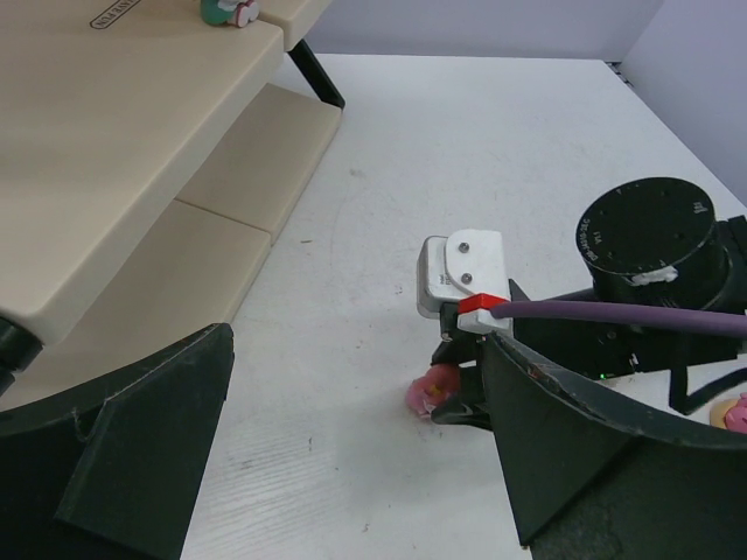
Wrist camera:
Quick check: fingertips to the pink toy at column 437, row 385, along the approach axis, how far?
=> Approx. 89 millimeters.
With respect to the gripper, is the pink toy at column 437, row 385 located on the left or on the right?
=> Right.
From the tips of the fingers, how far is it to the figurine at column 237, row 18?
=> Approx. 225 millimeters.
